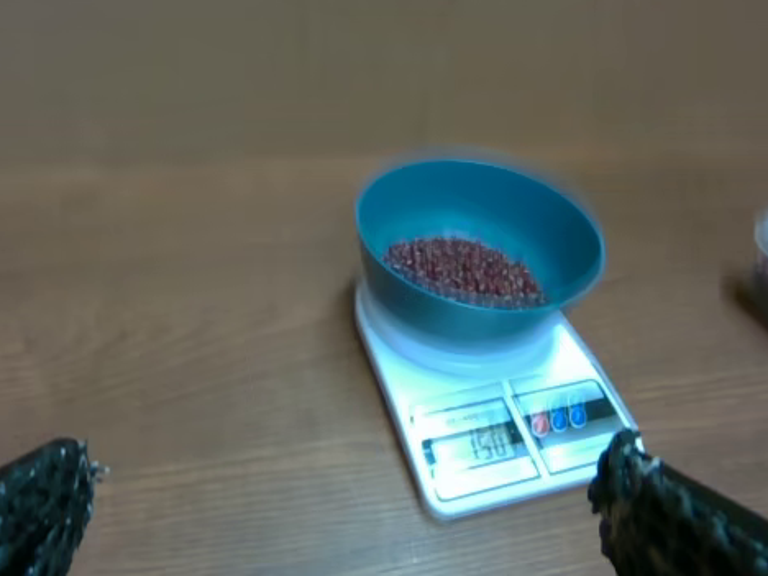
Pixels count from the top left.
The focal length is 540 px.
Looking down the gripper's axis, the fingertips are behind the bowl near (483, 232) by thirty-five centimetres.
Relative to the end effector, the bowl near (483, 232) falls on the right.
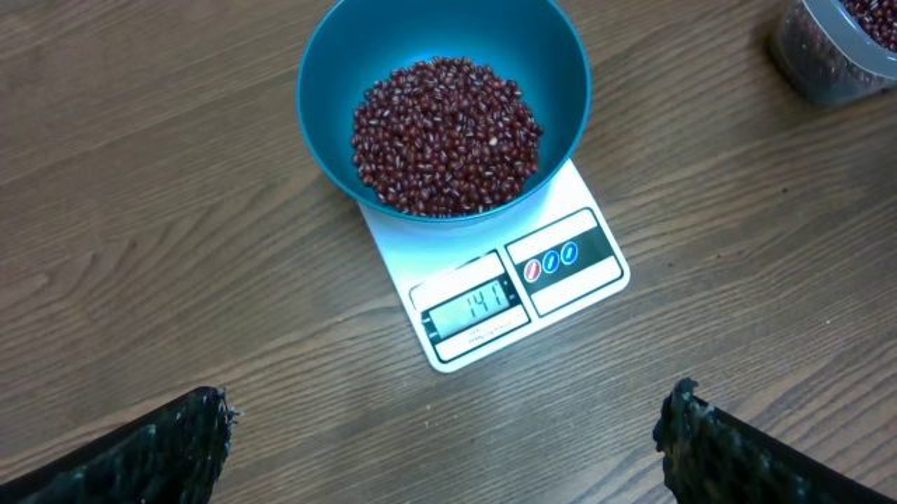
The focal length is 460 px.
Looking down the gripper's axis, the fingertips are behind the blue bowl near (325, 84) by twenty-three centimetres.
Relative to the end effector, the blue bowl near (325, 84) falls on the left.
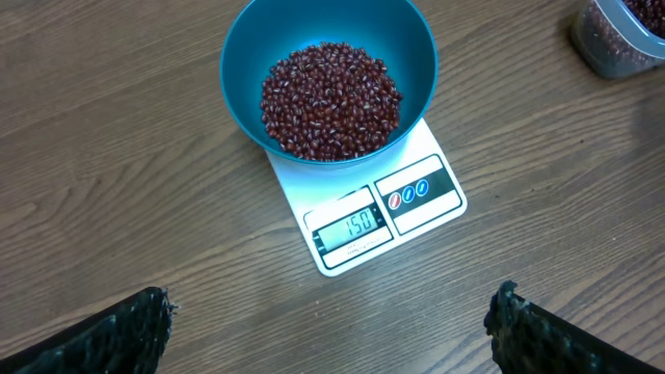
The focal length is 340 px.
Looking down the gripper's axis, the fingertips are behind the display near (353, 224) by twenty centimetres.
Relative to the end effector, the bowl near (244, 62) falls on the left.
